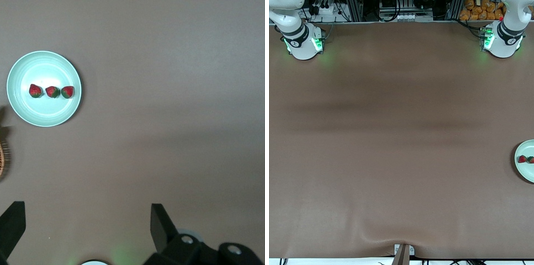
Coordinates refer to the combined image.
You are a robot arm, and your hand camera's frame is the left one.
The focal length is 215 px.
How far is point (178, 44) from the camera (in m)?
0.569
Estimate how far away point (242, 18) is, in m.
0.558
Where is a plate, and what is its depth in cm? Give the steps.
Pixel: (44, 113)
Edges: (6, 88), (81, 88)
Apparent size = 81 - 6 = 75 px
Actual size ≈ 19.8 cm
Distance from the camera = focal length × actual size / apparent size = 215 × 19.8 / 75 = 56.8 cm
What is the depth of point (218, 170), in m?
0.642
